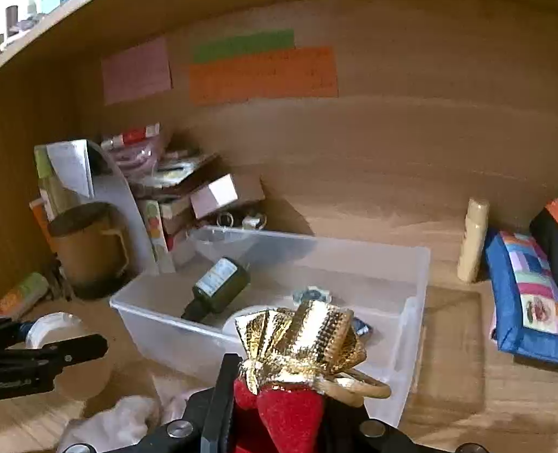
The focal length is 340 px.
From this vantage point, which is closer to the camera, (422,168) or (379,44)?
(379,44)

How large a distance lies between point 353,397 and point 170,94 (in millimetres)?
489

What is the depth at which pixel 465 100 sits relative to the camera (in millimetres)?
327

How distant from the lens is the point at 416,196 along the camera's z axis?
1.307ft

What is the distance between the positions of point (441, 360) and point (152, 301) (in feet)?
0.941

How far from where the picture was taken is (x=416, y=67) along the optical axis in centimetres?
33.5

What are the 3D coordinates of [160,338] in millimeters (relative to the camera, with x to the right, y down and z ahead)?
(-102, 94, 265)

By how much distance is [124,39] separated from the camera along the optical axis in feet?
1.339

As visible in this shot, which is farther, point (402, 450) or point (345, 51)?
point (345, 51)

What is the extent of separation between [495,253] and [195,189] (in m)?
0.384

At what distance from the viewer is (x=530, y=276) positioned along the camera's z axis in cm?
25.3

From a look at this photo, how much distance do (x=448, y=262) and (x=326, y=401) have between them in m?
0.388

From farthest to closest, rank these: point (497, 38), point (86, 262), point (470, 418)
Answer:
point (86, 262) → point (497, 38) → point (470, 418)

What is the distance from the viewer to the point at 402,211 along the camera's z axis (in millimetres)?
413

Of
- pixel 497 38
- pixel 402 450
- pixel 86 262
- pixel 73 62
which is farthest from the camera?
pixel 73 62

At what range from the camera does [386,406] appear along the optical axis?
183 mm

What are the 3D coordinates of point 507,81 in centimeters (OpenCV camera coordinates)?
(25.6, -17.9, 29.4)

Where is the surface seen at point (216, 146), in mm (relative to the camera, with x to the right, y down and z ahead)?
(-88, -118, 475)

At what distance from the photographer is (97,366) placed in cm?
24.4

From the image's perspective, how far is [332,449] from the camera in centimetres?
7.0

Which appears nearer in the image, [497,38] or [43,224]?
[497,38]

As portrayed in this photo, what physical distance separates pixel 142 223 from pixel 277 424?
15.43 inches

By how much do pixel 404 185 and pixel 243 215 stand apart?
0.697 ft
